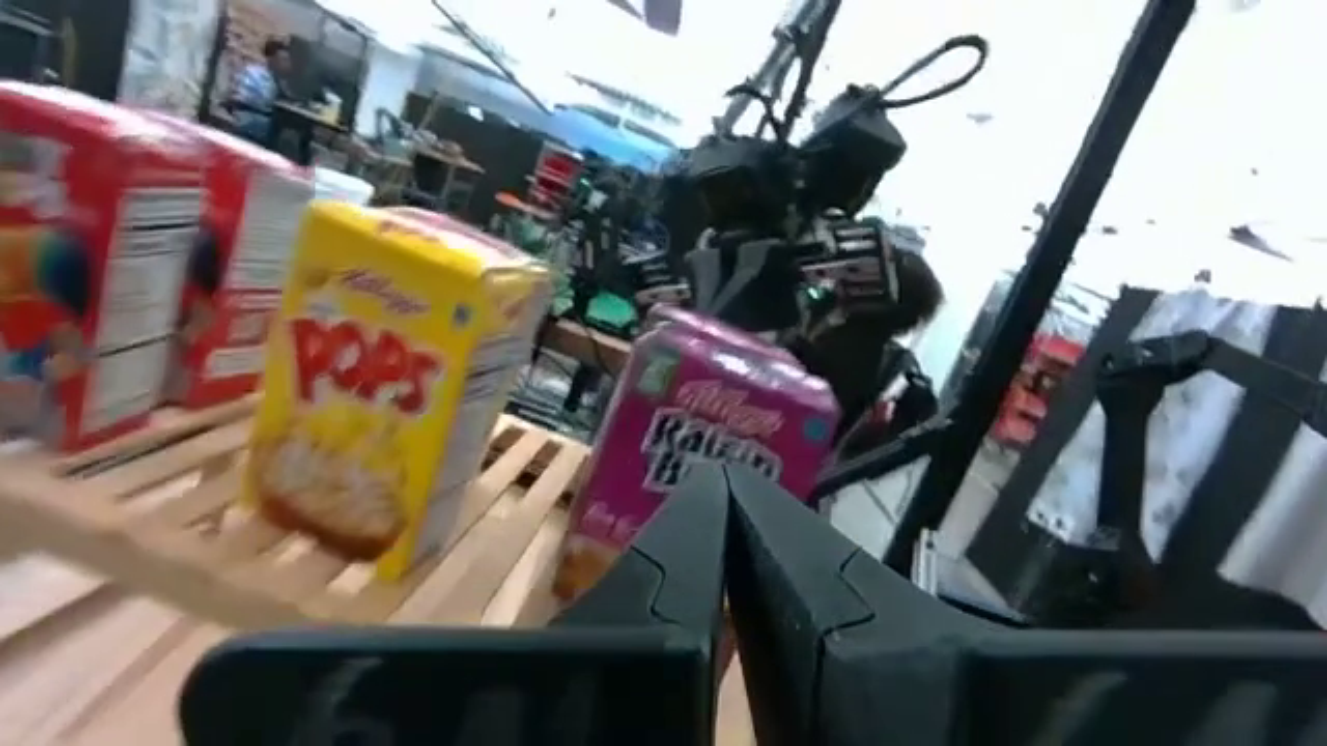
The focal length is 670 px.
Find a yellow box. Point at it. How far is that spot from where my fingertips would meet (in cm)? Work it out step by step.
Where the fingertips would meet: pixel (730, 496), depth ≈ 11.0 cm
Yellow box: pixel (384, 384), depth ≈ 23.5 cm
Forward = object depth - fingertip depth = 23.5 - 11.0 = 12.5 cm
Right of the fingertips ≈ -10.9 cm
Down from the fingertips ≈ -1.7 cm
Straight-line distance = √(forward² + right² + down²) = √(12.5² + (-10.9)² + (-1.7)²) = 16.7 cm
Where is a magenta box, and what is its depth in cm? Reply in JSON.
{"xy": [706, 446], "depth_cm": 23.2}
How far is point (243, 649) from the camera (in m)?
0.034
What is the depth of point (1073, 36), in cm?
362.3
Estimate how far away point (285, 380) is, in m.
0.241
